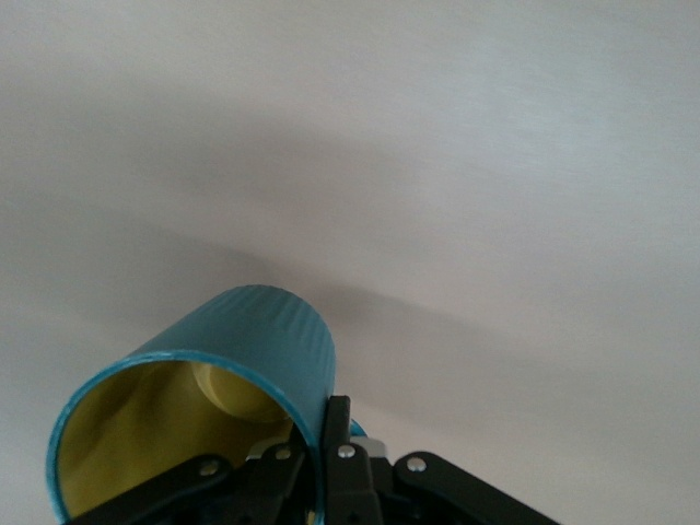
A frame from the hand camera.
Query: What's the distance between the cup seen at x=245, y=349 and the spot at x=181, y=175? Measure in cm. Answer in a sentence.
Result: The cup seen at x=245, y=349 and the spot at x=181, y=175 sit about 15.9 centimeters from each other.
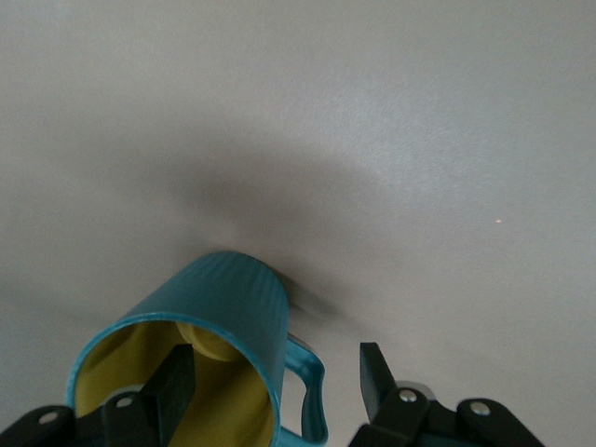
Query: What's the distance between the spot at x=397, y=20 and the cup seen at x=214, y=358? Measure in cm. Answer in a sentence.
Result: The spot at x=397, y=20 and the cup seen at x=214, y=358 sit about 21.7 centimeters from each other.
